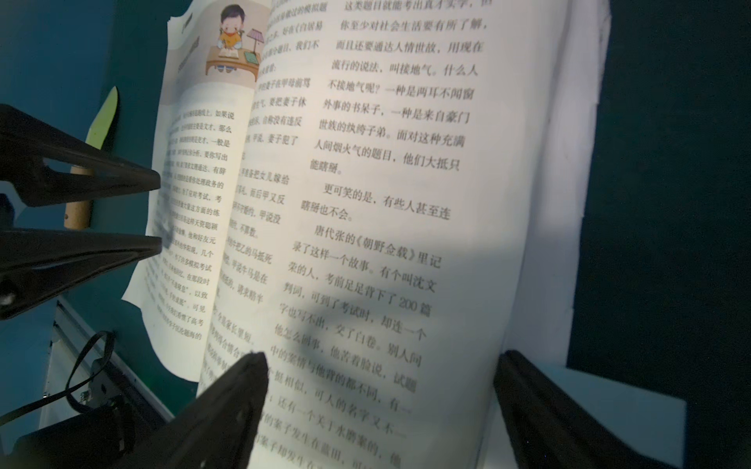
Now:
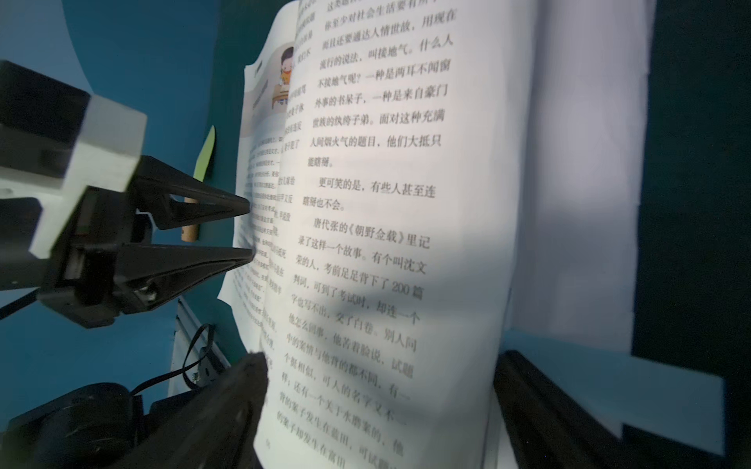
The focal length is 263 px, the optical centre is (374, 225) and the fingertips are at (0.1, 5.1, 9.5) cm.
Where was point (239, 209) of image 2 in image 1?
[146, 183]
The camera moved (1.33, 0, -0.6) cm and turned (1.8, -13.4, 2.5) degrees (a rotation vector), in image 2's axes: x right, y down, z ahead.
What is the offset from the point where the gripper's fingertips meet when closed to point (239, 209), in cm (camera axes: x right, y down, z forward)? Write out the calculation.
In image 1: (146, 183)
Lens distortion: small
Without the rotation = (146, 183) rotated by (-1.8, 13.4, -2.5) degrees = (236, 204)
Disparity in y = 204 - 209 = -5 px, too small to triangulate
Depth by eye: about 22.7 cm
Right of the camera = (x - centre x) * depth / focal length = (239 - 374) * 22.7 / 263 = -11.7 cm
Down from the camera = (y - centre y) * depth / focal length = (209 - 225) * 22.7 / 263 = -1.4 cm
From the fingertips = (right, down, depth) - fingertips = (-11.7, -1.4, 22.7) - (0.1, 5.1, 9.5) = (-11.8, -6.5, 13.2) cm
Between the fingers? no
